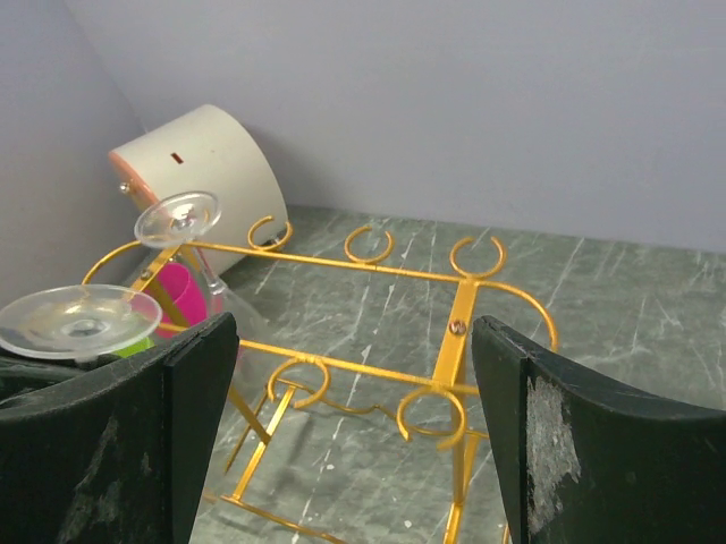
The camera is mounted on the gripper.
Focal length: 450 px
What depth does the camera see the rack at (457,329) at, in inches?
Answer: 10.0 in.
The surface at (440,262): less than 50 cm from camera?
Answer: No.
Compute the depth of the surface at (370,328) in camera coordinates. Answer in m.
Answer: 0.667 m.
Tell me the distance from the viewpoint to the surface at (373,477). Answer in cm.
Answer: 52.4 cm.
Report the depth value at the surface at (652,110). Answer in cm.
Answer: 54.0 cm.
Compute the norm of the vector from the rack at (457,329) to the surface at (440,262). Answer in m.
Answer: 0.483 m.
